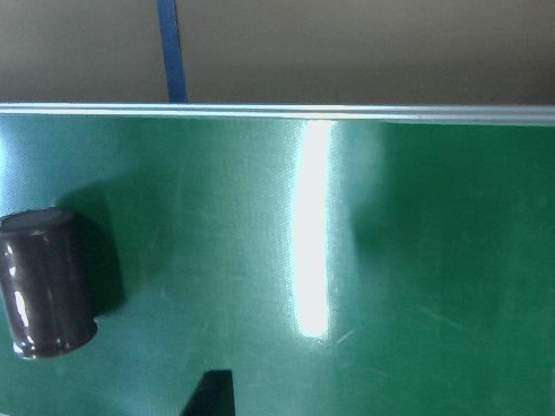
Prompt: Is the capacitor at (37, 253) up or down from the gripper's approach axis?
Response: up

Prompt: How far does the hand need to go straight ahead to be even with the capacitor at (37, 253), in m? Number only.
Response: 0.032

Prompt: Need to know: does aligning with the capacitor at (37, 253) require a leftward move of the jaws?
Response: Yes

